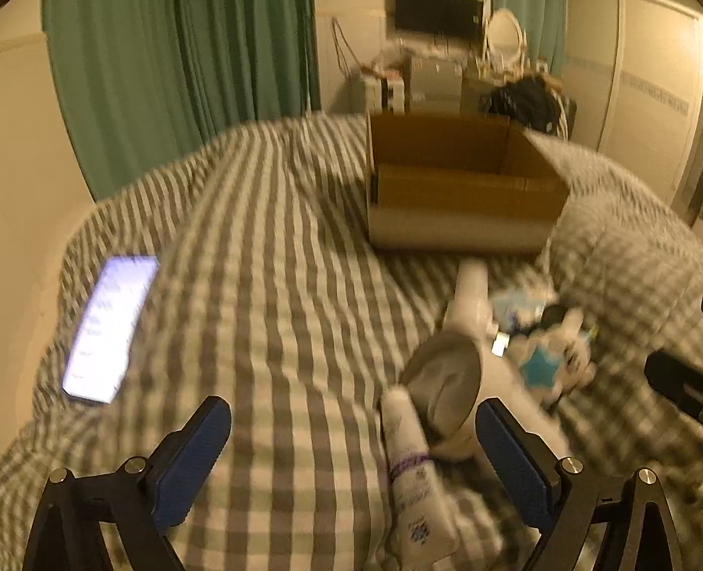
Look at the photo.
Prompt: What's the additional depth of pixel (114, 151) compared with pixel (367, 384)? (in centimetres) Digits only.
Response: 59.1

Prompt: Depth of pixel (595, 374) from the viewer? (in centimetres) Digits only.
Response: 18.8

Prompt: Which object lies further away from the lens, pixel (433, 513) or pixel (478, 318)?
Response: pixel (478, 318)

